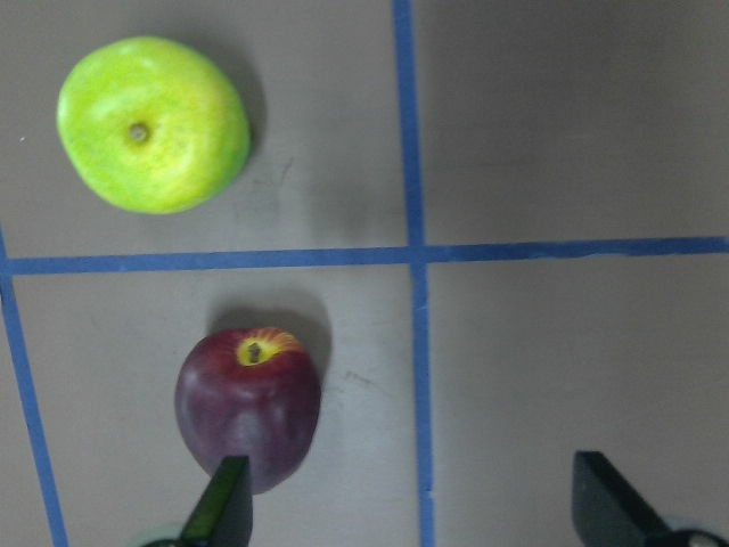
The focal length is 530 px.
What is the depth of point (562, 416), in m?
0.307
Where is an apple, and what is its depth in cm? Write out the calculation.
Pixel: (153, 122)
Edge pixels: (73, 164), (232, 84)
Size in pixels = √((232 − 73)² + (164 − 84)²) = 178 px
Actual size ≈ 7.6 cm
Depth = focal length × actual size / size in pixels = 530 × 7.6 / 178 = 22.6 cm
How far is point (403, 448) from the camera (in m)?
0.312
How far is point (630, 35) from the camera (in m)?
0.259
